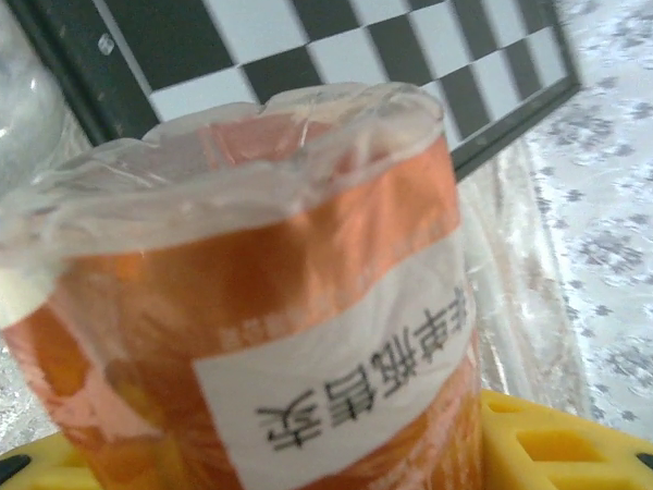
Q: The spot at (499, 215) further away than the spot at (631, 404)? (yes/no)
A: no
Q: From the camera's point of view, is the spot at (504, 113) or the spot at (26, 156) farther away?
A: The spot at (504, 113) is the farther one.
Q: What's the camera depth reading for the spot at (556, 346) in m?
A: That's 0.380 metres.
Q: Of the spot at (183, 269) and the spot at (222, 85), which has the smaller depth?
A: The nearer one is the spot at (183, 269).
